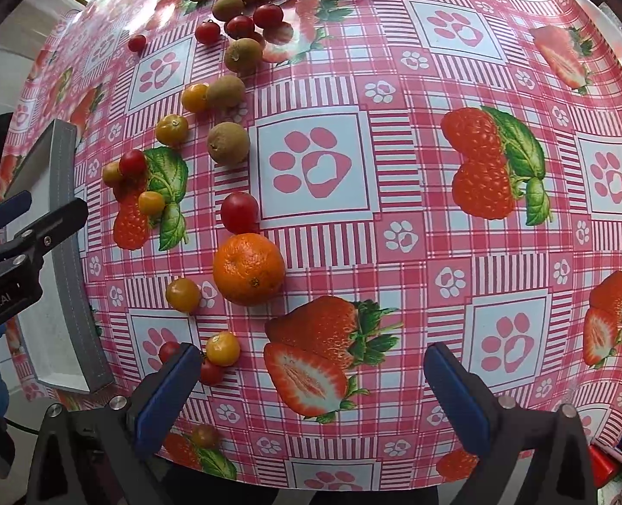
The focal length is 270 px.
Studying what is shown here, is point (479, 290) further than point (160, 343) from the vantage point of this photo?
No

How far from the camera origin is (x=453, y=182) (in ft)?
0.459

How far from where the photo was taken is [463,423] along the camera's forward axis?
61mm

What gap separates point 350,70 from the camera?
14.6cm

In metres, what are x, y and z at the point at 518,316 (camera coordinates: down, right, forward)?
(0.040, 0.139, 0.133)

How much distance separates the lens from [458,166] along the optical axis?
0.455 feet

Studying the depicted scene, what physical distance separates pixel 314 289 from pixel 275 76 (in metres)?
0.145

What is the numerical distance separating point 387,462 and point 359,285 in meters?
0.142

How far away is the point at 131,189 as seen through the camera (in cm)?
17.5

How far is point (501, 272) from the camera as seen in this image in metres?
0.136

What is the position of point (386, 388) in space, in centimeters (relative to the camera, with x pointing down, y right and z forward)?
(8.6, 4.9, 14.9)

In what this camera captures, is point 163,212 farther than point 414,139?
Yes

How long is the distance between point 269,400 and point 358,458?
83 millimetres

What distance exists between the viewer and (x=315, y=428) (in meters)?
0.155

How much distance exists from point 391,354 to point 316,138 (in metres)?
0.139

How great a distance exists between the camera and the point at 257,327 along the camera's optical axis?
0.531 feet

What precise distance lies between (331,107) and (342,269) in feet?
0.331

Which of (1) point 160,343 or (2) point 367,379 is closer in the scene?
(2) point 367,379

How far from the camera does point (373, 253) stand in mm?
149

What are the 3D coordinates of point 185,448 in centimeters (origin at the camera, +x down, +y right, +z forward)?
(18.1, -11.8, 17.8)

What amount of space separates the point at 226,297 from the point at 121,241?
0.411 ft
